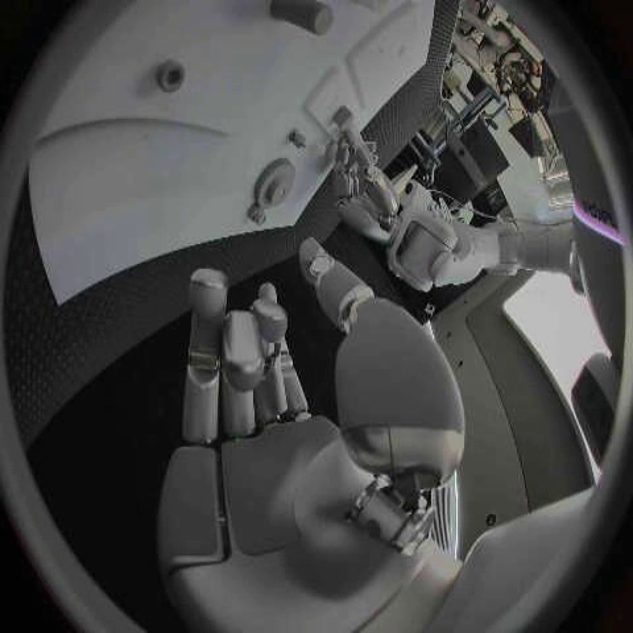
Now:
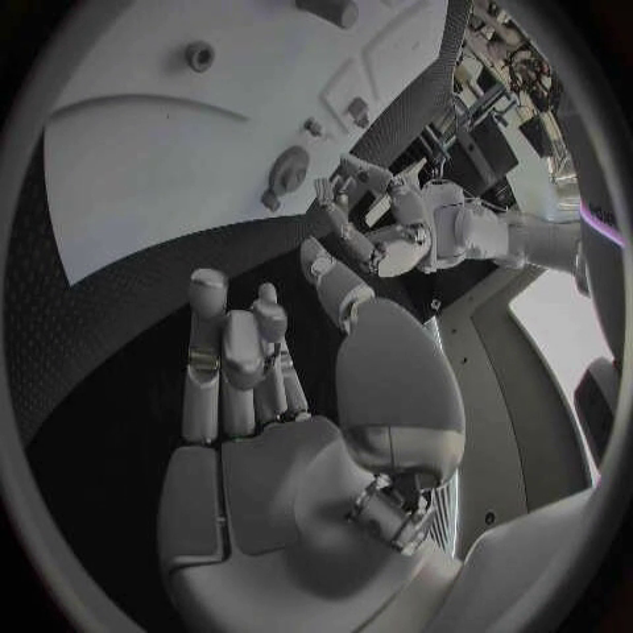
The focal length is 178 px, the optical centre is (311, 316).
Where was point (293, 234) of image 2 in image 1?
[282, 246]
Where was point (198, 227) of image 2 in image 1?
[185, 243]
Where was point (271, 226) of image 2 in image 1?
[259, 238]
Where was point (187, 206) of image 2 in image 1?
[173, 223]
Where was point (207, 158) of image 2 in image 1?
[190, 176]
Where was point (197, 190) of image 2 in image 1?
[181, 207]
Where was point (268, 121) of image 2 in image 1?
[250, 136]
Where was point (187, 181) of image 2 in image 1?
[172, 199]
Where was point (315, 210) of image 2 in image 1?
[305, 220]
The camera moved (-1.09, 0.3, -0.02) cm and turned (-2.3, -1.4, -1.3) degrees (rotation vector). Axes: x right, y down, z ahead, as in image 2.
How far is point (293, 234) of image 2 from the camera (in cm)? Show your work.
Match in image 1: (282, 246)
Lens distortion: too large to triangulate
Depth: about 43.6 cm
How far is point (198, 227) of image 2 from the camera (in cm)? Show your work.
Match in image 1: (185, 243)
Lens distortion: too large to triangulate
Depth: about 15.8 cm
